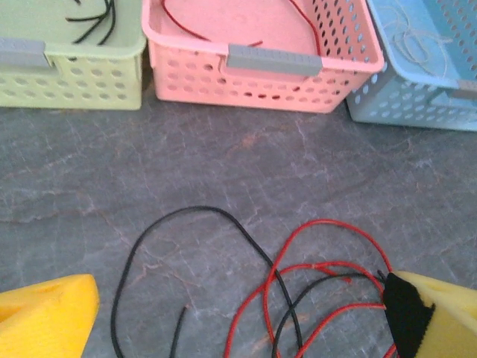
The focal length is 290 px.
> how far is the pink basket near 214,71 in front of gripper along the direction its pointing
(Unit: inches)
7.7in.
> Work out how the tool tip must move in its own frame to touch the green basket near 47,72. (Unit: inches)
Left: 5.7in; up: 1.9in; forward: 6.3in.
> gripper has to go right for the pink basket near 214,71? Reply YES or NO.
NO.
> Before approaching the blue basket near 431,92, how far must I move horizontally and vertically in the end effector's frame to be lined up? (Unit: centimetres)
Right: 18.4cm; up: 2.5cm.
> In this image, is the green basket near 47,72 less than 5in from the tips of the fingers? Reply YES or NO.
NO.
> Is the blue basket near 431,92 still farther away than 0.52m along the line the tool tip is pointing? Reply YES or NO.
NO.
